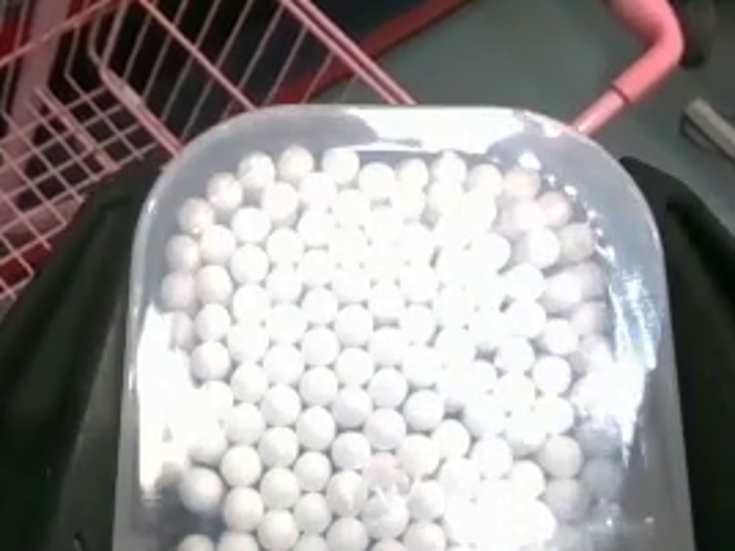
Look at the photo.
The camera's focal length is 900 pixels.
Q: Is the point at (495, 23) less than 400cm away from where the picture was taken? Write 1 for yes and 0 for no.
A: 1
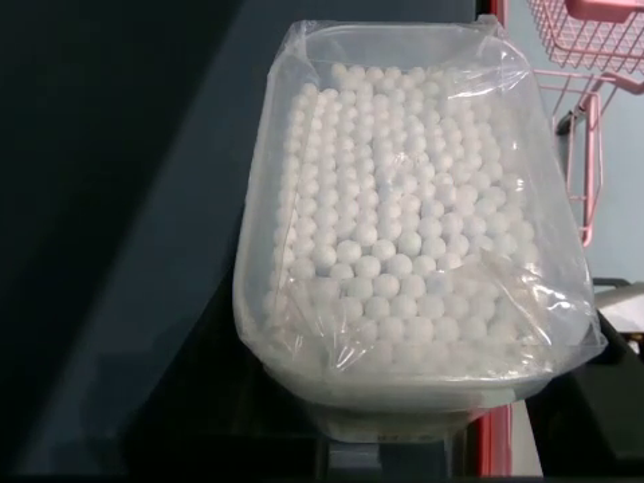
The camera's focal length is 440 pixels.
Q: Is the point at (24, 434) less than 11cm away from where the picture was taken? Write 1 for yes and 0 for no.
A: 0
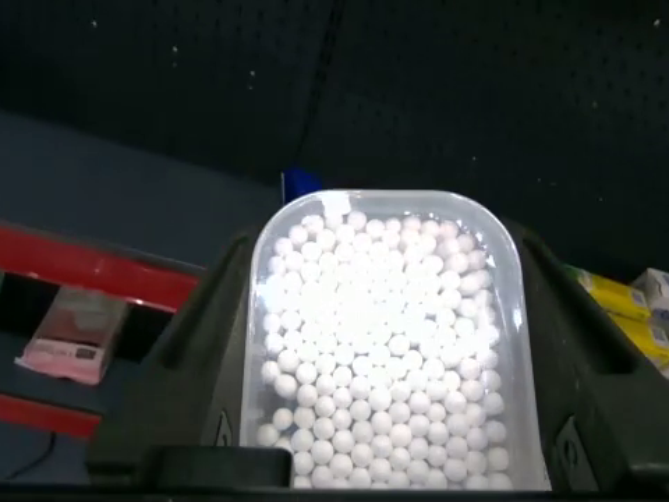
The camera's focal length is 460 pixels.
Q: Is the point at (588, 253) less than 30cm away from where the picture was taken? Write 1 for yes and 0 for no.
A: 0
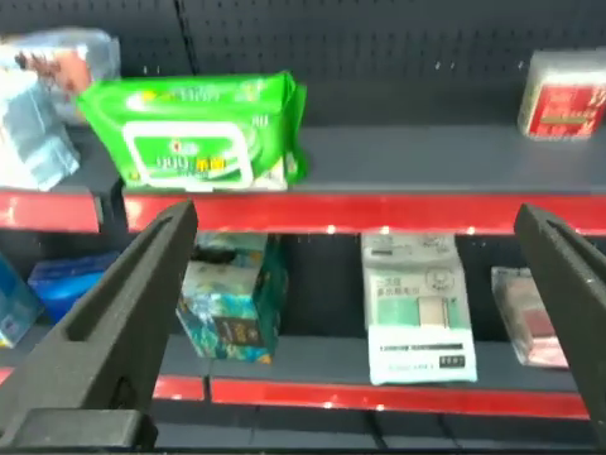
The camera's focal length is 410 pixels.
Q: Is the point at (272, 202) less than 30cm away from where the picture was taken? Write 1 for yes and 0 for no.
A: 0
